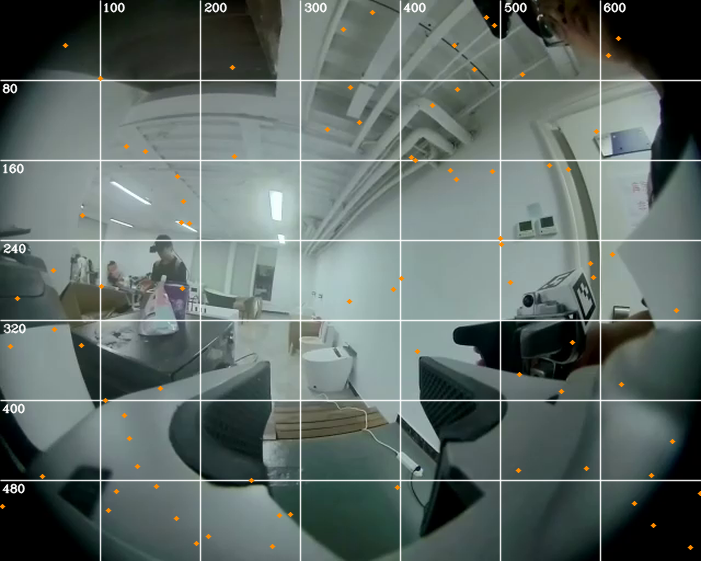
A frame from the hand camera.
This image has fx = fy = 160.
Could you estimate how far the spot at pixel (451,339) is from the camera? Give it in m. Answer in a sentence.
That's 0.88 m.
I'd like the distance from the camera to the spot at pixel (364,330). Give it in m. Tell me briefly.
Looks like 1.96 m.
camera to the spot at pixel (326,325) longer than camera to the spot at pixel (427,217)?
yep
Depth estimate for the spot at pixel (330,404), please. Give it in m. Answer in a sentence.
That's 1.49 m.
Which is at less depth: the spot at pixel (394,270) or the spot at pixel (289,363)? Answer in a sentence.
That's the spot at pixel (394,270).
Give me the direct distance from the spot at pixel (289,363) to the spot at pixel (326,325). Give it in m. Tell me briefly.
Roughly 0.89 m.
